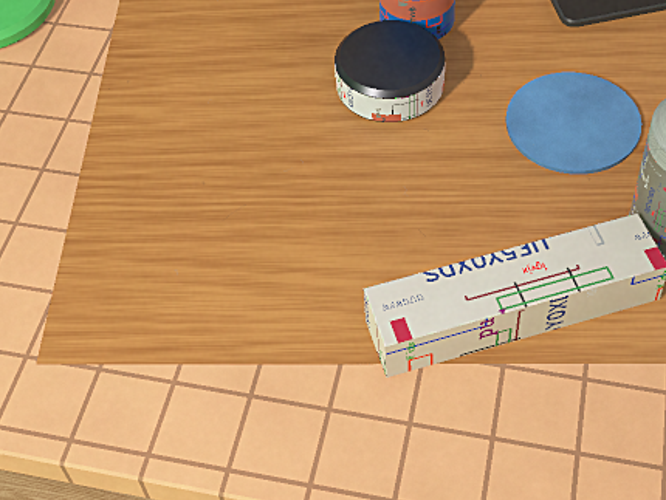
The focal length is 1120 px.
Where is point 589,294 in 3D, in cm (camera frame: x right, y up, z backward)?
(16.4, -2.9, -71.6)

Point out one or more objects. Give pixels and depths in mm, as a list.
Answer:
- coaster [573, 123]: 839 mm

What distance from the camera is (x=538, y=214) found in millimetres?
796

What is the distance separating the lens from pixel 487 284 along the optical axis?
0.716m

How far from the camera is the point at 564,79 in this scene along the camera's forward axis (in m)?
0.865

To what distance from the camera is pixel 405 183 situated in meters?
0.819

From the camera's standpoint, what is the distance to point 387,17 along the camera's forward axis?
2.913 ft

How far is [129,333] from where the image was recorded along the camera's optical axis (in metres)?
0.758

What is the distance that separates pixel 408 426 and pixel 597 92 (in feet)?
1.041

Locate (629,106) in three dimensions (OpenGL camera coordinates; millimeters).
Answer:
(226, 110, -845)

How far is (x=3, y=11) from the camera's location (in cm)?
93.1

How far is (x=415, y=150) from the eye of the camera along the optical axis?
837mm
